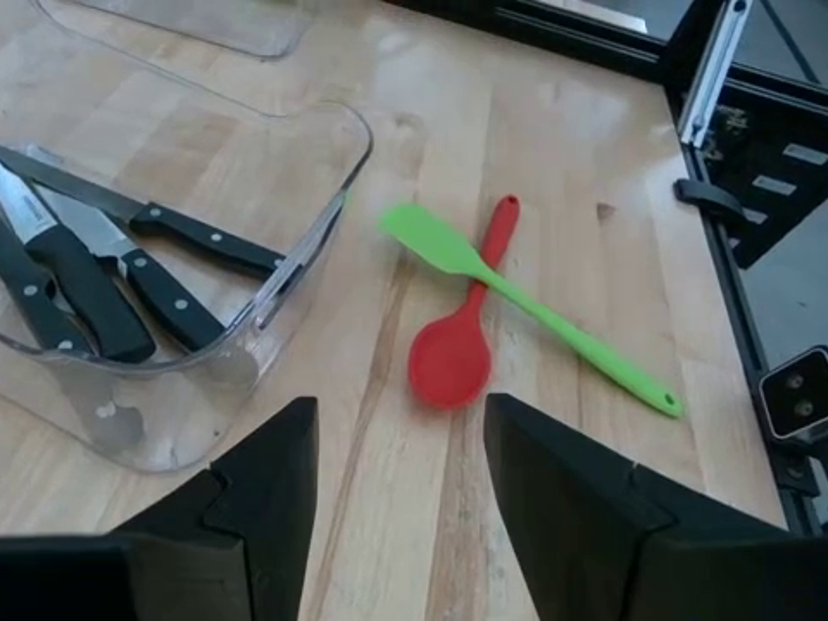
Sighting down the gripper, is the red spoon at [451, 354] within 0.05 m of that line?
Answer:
No.
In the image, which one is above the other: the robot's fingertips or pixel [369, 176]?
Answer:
Pixel [369, 176].
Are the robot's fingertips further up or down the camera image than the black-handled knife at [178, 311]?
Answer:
Down.
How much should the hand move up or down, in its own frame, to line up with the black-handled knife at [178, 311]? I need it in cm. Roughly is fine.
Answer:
Down: 3 cm.
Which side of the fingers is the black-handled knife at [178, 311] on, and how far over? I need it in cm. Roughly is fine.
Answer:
Left: 9 cm.
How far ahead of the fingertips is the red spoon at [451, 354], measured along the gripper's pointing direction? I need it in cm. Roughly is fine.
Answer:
17 cm.
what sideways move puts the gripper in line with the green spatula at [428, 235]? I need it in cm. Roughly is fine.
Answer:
Right: 4 cm.
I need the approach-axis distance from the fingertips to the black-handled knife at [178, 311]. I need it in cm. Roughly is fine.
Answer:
15 cm.
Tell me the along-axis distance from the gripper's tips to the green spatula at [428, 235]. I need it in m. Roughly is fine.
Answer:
0.23 m.
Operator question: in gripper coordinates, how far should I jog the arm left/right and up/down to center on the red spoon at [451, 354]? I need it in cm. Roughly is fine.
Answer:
Right: 4 cm, down: 6 cm.
